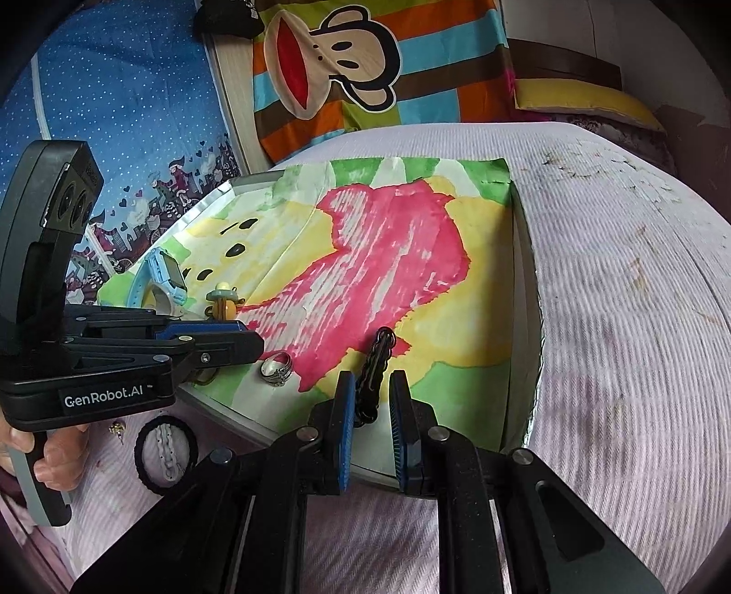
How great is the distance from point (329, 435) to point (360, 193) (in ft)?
0.745

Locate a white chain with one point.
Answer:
(167,448)

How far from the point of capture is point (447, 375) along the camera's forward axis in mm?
137

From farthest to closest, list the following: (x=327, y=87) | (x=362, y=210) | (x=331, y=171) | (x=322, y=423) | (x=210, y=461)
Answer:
(x=327, y=87), (x=331, y=171), (x=362, y=210), (x=322, y=423), (x=210, y=461)

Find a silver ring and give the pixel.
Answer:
(277,366)

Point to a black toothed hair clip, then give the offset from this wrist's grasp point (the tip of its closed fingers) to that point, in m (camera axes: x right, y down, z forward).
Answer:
(375, 370), offset (0.003, -0.006, 0.008)

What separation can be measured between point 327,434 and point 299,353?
0.284 ft

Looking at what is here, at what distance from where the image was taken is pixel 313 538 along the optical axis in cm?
9.4

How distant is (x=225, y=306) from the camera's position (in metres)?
0.178

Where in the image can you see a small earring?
(117,427)

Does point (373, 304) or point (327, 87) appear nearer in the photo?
point (373, 304)

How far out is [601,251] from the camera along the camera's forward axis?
0.487 ft

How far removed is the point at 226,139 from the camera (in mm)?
950

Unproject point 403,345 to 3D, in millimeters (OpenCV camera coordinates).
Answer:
(20, 20, 153)

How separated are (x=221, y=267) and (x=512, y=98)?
1.173 metres

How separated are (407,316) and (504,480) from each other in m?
0.114

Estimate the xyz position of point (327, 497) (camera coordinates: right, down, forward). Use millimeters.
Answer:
(-18, 86, 106)

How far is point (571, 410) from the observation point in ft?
0.324

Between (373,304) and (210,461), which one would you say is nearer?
(210,461)

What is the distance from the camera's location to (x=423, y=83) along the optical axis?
3.195 feet

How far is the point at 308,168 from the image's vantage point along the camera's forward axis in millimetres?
277
